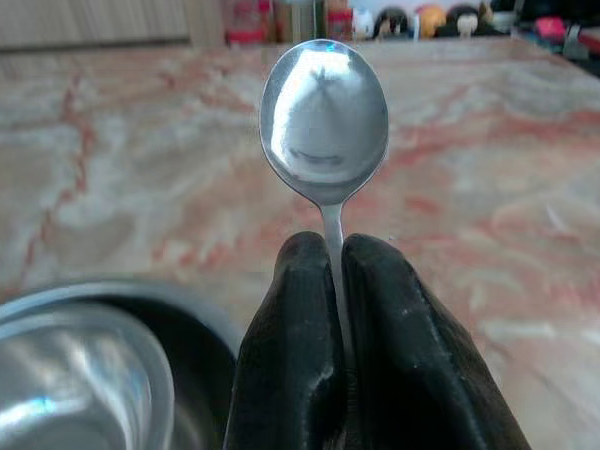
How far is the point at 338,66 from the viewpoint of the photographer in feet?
0.415

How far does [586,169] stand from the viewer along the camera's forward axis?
0.339 metres

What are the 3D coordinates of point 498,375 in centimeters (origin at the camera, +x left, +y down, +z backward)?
(-9.5, 7.2, -19.5)

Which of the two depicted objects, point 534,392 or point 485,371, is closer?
point 485,371

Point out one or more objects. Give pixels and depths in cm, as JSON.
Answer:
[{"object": "metal spoon", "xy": [323, 119], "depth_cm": 12.5}]

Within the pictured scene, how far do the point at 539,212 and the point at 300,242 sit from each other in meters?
0.268

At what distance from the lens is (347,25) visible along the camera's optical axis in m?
1.199

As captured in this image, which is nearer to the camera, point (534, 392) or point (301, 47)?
point (301, 47)

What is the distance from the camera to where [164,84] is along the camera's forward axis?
592 millimetres

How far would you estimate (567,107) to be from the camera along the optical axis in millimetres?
445

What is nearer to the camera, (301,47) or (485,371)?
(485,371)

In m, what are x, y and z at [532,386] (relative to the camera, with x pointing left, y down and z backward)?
(-0.108, 0.075, -0.190)

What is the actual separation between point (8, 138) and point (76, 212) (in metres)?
0.227

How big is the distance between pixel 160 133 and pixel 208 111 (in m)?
0.072

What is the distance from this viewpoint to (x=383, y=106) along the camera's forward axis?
0.127 metres

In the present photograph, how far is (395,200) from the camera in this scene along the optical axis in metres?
0.316

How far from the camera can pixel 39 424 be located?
17.5cm

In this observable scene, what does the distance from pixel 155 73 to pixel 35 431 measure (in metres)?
0.589
